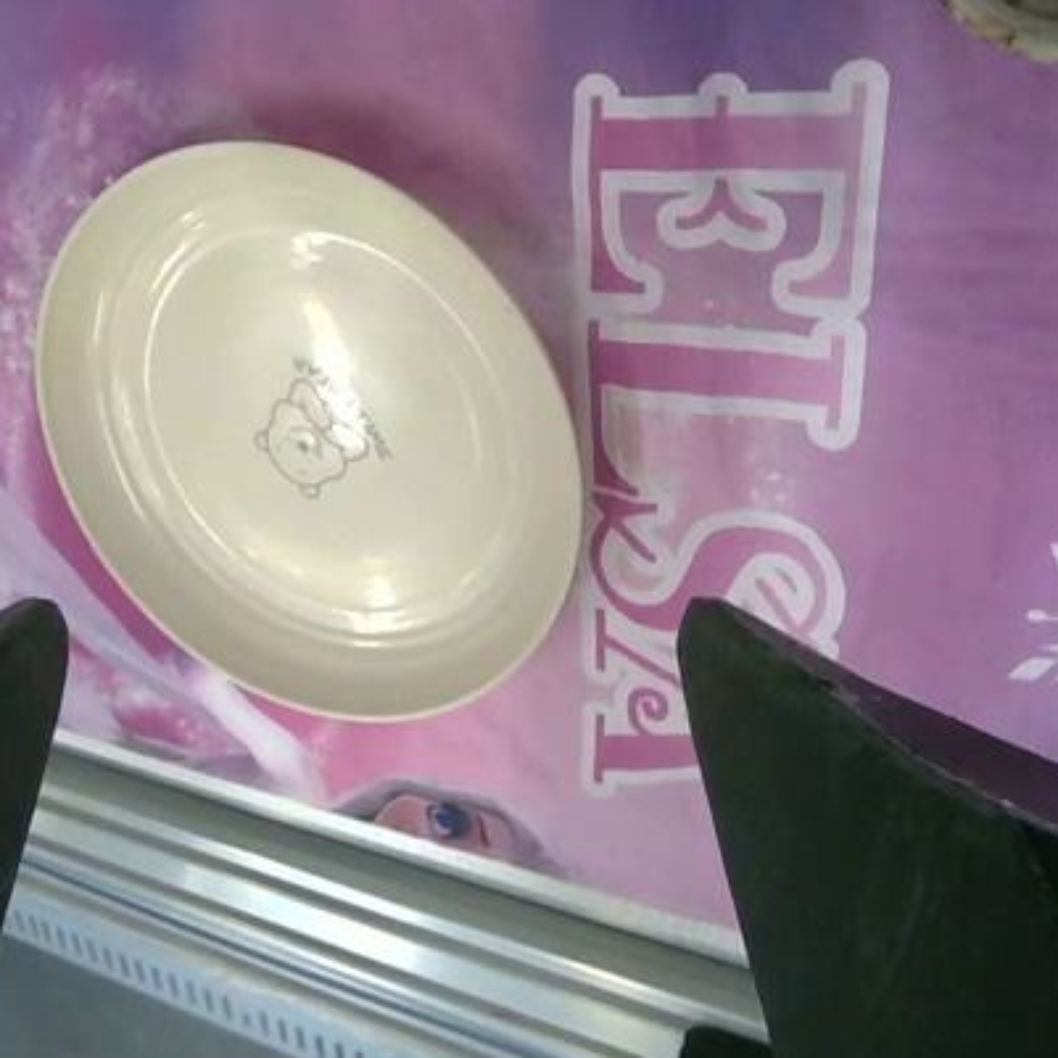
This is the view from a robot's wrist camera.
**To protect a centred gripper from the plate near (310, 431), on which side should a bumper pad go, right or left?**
left

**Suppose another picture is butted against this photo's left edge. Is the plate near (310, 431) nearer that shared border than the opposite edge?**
yes

